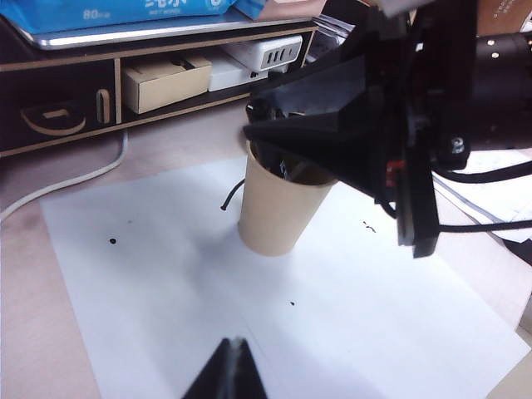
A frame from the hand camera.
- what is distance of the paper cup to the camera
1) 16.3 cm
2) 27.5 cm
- 2
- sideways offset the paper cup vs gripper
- 1.2 cm to the right.
